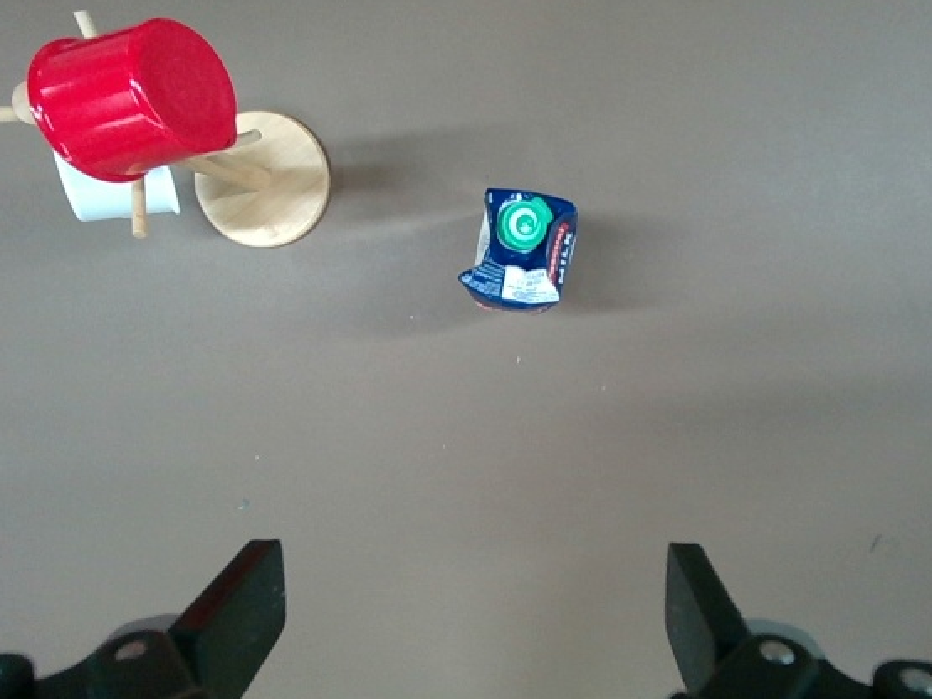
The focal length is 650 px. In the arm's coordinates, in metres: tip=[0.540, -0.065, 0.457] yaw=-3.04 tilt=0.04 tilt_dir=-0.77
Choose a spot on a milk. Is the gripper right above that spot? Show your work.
Milk: pixel (524, 251)
Where the gripper would land: (517, 372)
Offset right in the picture ≈ 0.011 m
Offset up in the picture ≈ 0.101 m
Picture right, in the arm's axes = (cos(yaw), sin(yaw)) = (cos(-3.04), sin(-3.04)) = (-0.995, -0.101)
Picture up, in the arm's axes = (-sin(yaw), cos(yaw)) = (0.101, -0.995)
Move = offset right · picture right + offset up · picture up = 0.011 · (-0.995, -0.101) + 0.101 · (0.101, -0.995) = (-0.001, -0.102) m
Target = tip + move = (0.540, -0.065) + (-0.001, -0.102) = (0.539, -0.167) m
Length of the move = √((-0.001)² + (-0.102)²) = 0.102 m
Lined up (within 0.02 m)? 0.102 ≥ 0.02, so no
